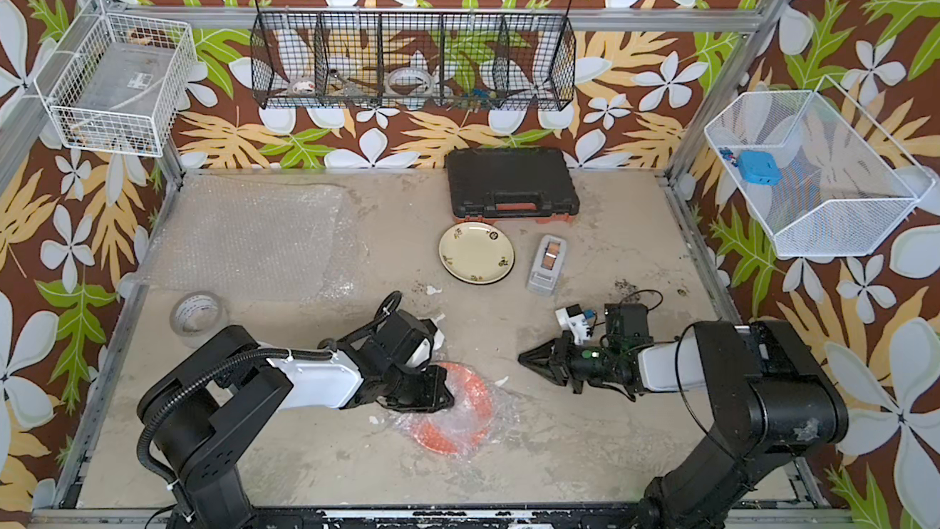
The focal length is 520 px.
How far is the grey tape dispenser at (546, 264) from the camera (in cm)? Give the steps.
Edges: (538, 293), (555, 235)
Actual size ≈ 12.3 cm
Size in the image = sqrt((555 - 538)^2 + (293 - 235)^2) = 60 px
Depth = focal length * actual size / size in the image = 520 * 12.3 / 60 = 106.6 cm
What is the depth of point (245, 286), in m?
1.02
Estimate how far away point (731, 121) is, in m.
1.07
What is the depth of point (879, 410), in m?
0.73
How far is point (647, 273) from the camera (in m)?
1.06
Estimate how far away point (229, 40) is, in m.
1.00
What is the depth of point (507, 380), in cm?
91.8
